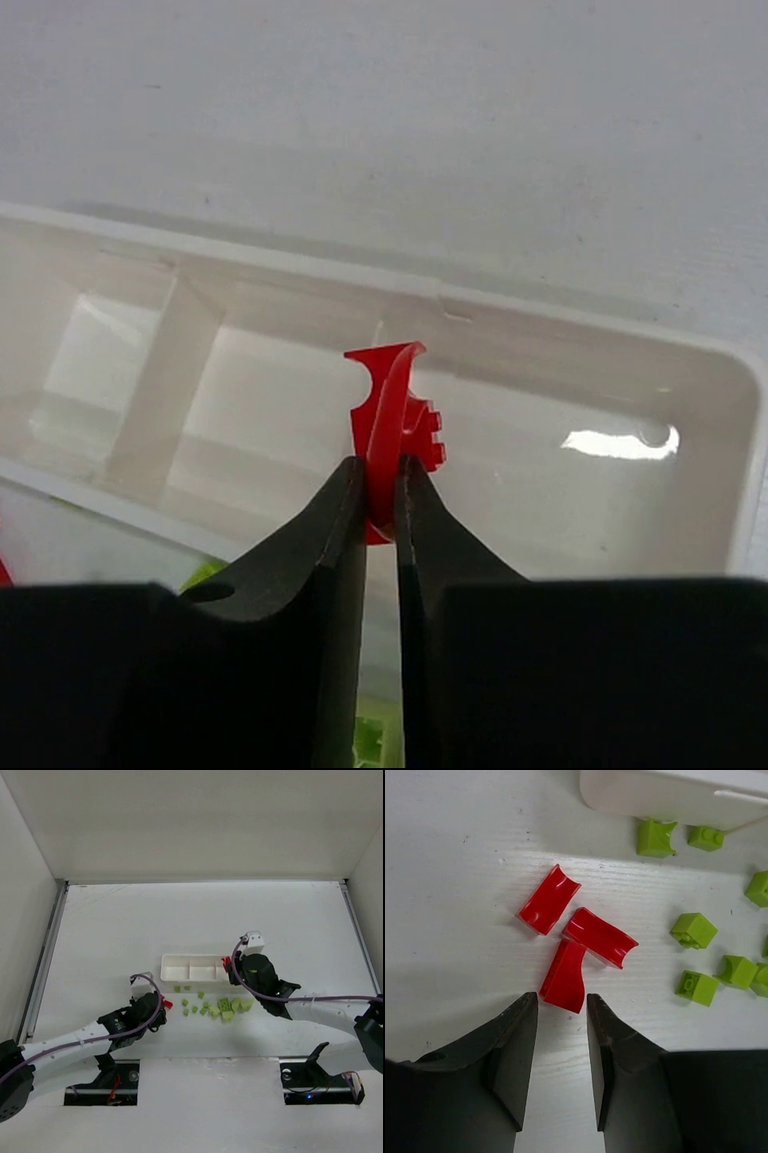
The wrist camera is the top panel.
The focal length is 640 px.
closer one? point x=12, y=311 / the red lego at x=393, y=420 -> The red lego at x=393, y=420.
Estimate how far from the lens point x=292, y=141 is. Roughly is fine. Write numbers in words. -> Thirty centimetres.
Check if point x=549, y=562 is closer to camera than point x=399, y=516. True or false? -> False.
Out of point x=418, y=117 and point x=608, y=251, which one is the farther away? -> Point x=418, y=117.
